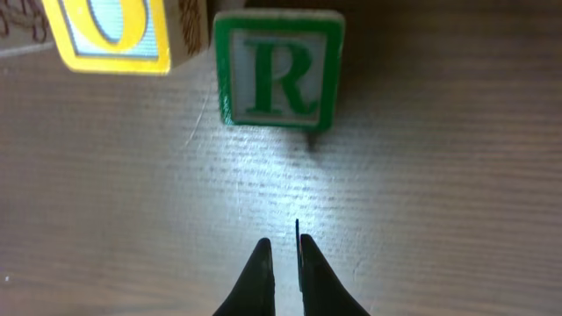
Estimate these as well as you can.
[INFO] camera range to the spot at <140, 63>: 72 mm
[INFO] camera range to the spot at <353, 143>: 109 mm
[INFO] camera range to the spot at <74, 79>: 108 mm
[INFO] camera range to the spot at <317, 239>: 134 mm
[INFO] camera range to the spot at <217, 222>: 136 mm
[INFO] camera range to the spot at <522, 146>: 102 mm
